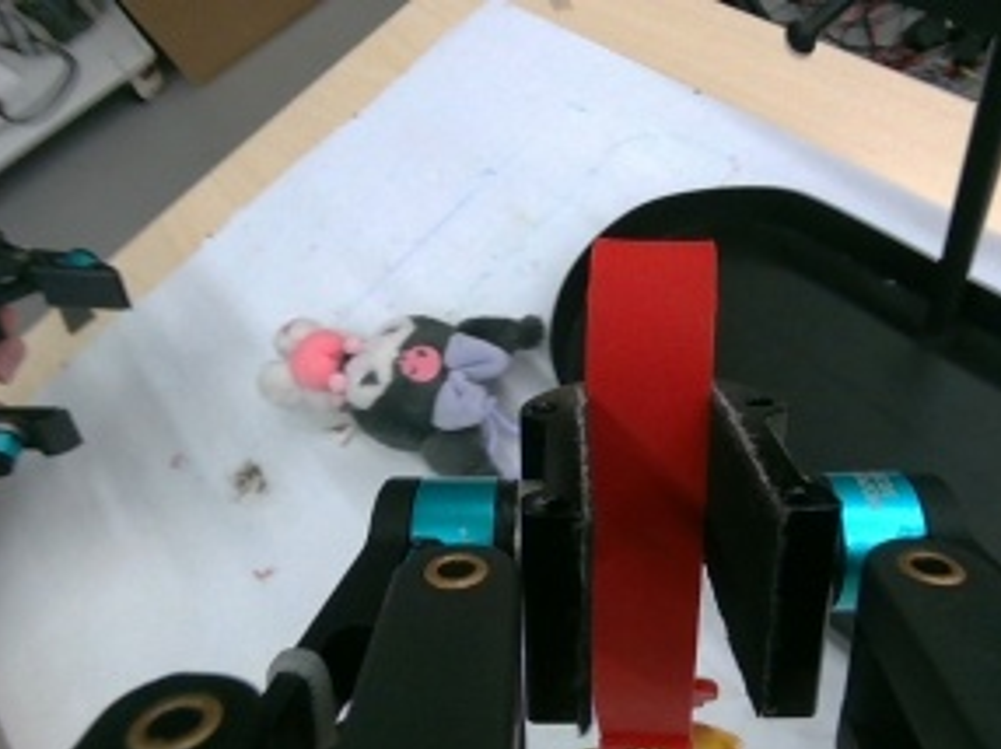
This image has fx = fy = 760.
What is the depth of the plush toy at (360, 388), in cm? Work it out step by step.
Actual span ~ 11.3 cm
Edge pixels: (260, 383), (494, 395)
Apparent span = sqrt((494 - 260)**2 + (395 - 383)**2) = 234 px
Distance = focal length * actual span / apparent span = 760 * 11.3 / 234 = 36.7 cm
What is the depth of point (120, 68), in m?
1.703
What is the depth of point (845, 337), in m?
0.350
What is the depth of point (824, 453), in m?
0.329
